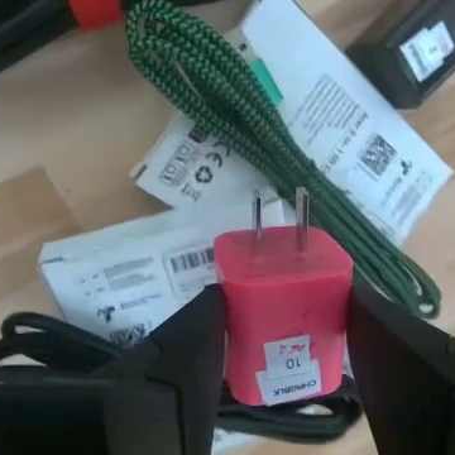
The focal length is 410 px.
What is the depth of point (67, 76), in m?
0.141
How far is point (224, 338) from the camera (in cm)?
9.5
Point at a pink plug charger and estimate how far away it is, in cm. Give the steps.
Location: (283, 264)
Opposite edges: (280, 228), (296, 399)
Size in pixels = √((296 - 280)² + (399 - 228)²) = 172 px
Real size ≈ 4.6 cm
Distance from the camera = focal length × real size / size in pixels = 410 × 4.6 / 172 = 11.0 cm
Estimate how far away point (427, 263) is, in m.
0.220
